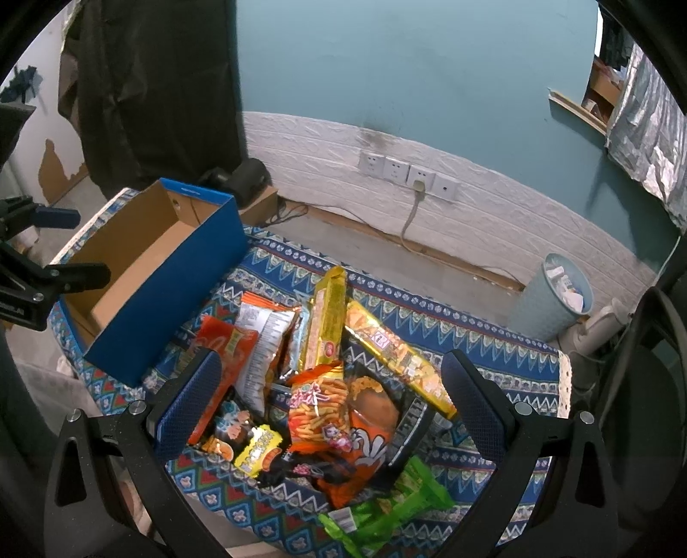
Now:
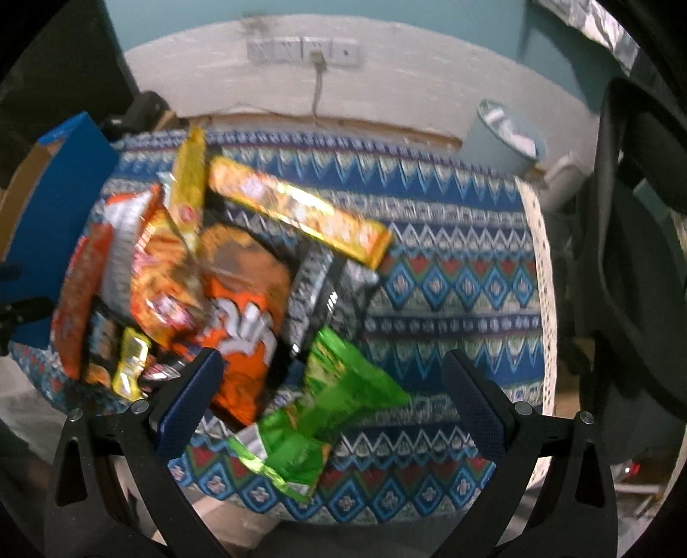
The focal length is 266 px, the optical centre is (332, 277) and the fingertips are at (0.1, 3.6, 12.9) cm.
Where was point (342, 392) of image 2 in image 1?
[421, 496]
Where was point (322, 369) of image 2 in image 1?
[411, 481]
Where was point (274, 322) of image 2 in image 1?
[387, 448]
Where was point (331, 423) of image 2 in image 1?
[411, 513]
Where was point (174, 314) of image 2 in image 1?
[336, 438]
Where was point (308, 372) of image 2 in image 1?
[400, 481]
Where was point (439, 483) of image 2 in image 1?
out of view
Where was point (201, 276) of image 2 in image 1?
[349, 411]
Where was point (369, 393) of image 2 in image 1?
[434, 498]
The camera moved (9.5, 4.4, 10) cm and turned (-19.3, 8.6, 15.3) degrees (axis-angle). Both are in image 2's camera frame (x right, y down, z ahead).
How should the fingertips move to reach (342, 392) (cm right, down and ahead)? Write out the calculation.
In image 1: (421, 496)
Lens distortion: too large to triangulate
Depth by eye: about 16.0 cm
Right of the camera: about 0.6 cm
Down from the camera: about 7.4 cm
Offset = (right, down, depth) - fingertips = (0.6, 7.4, 16.0) - (0.1, 3.6, 12.9) = (0.5, 3.8, 3.1) cm
Between the fingers? no
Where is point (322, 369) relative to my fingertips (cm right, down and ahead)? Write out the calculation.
In image 1: (411, 481)
Lens distortion: too large to triangulate
Depth by eye: about 17.2 cm
Right of the camera: about -0.7 cm
Down from the camera: about 6.2 cm
Offset = (right, down, depth) - fingertips = (-0.7, 6.2, 17.2) - (0.1, 3.6, 12.9) = (-0.8, 2.6, 4.3) cm
Between the fingers? no
